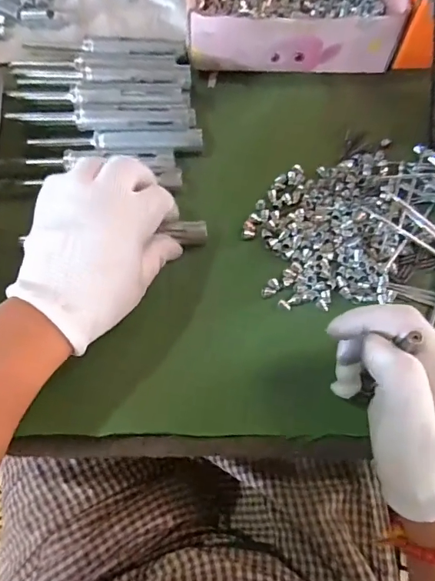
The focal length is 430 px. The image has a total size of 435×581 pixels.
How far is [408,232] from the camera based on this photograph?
340 mm

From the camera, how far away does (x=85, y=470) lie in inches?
16.58

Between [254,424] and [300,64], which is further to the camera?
[300,64]

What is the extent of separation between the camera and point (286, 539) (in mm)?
392

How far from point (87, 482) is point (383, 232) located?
0.360m

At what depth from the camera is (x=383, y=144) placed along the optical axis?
37.4cm

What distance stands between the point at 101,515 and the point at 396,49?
50.1 cm

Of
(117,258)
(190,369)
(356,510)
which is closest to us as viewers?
(117,258)

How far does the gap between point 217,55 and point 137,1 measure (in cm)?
12.3

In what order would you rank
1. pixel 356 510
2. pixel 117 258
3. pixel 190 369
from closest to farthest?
pixel 117 258
pixel 190 369
pixel 356 510

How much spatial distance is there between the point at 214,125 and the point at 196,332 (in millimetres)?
185

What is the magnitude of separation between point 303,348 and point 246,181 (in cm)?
14.9

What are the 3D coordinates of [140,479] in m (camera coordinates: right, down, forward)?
(-0.082, 0.202, 0.440)

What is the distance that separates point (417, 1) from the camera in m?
0.350

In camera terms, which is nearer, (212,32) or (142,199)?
(142,199)

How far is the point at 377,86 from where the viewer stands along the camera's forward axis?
394mm

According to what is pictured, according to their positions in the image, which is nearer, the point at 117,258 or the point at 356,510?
the point at 117,258

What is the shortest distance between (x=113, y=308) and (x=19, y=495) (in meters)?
0.268

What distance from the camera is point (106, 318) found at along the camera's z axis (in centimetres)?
28.0

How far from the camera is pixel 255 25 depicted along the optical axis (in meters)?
0.361

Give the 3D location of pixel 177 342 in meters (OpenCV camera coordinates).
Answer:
(-0.030, 0.040, 0.320)

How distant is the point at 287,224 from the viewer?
350 millimetres

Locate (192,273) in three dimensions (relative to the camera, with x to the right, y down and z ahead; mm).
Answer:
(-19, -12, 339)
